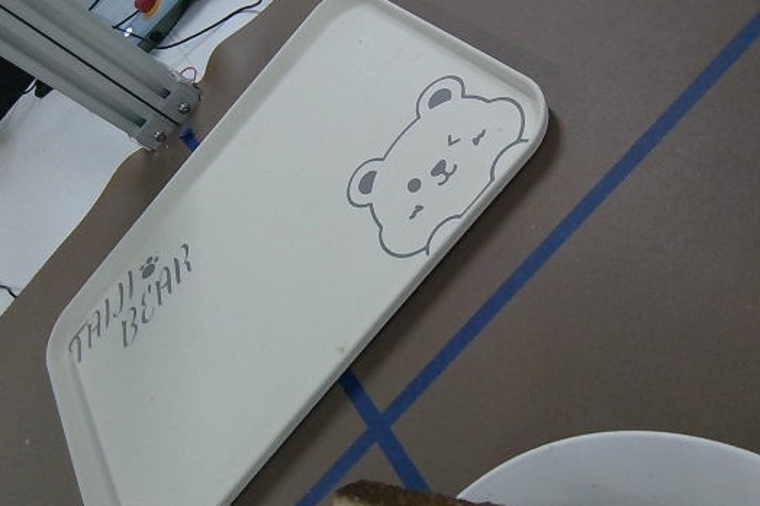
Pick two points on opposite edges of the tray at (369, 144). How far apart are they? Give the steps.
True size ≈ 38.7 cm
Opposite edges: (78, 483), (457, 41)
Size in pixels = √((457 − 78)² + (483 − 41)²) = 582 px
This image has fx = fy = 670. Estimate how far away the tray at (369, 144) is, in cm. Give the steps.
Distance = focal length × true size ÷ size in pixels = 670 × 38.7 ÷ 582 = 44.6 cm
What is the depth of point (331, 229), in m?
0.428
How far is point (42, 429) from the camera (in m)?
0.507
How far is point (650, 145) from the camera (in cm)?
33.5
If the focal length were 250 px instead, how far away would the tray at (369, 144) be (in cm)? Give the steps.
Distance = focal length × true size ÷ size in pixels = 250 × 38.7 ÷ 582 = 16.6 cm
